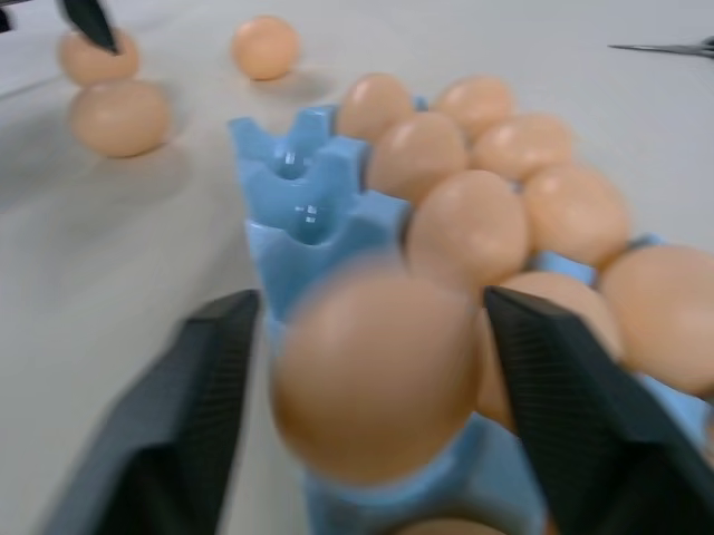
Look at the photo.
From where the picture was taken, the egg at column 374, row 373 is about 82 mm away.
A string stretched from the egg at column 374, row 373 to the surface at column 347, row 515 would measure 34 mm.
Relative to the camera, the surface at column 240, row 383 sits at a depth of 80 mm.
